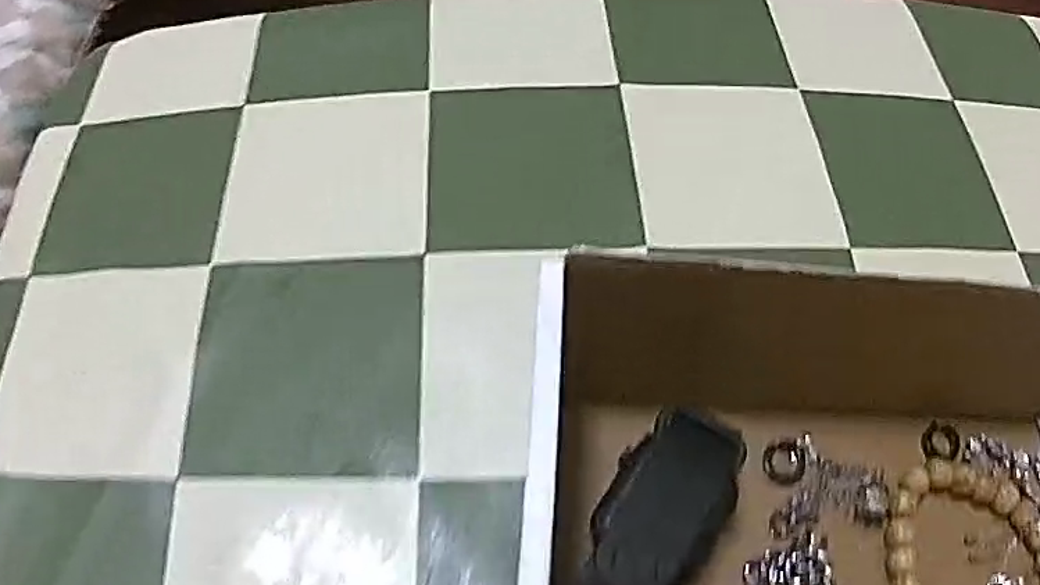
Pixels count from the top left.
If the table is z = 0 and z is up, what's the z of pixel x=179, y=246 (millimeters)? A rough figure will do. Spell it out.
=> zero millimetres
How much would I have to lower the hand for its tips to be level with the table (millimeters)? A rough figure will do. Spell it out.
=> one hundred two millimetres
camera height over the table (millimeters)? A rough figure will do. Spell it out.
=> two hundred thirty-three millimetres
